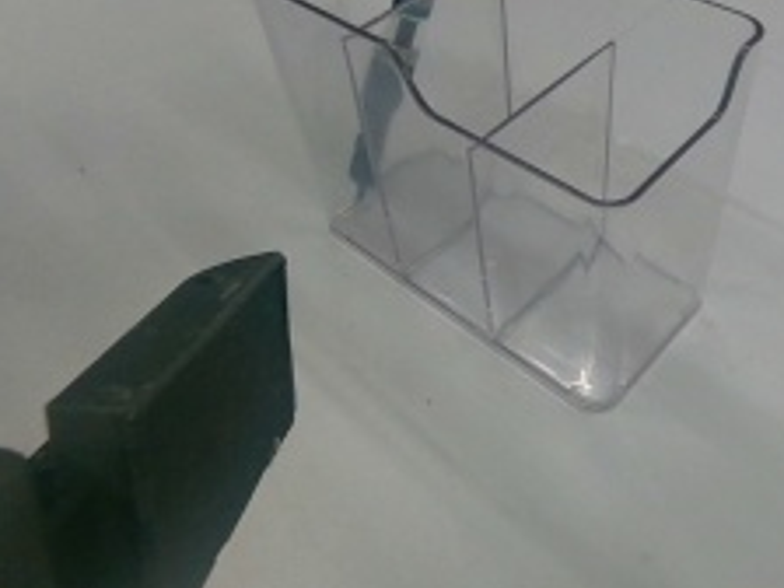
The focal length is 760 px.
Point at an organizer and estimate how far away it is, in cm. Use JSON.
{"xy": [565, 204], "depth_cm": 16.8}
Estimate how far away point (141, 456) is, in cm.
6.3
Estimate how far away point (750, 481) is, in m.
0.209
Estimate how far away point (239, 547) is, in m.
0.204
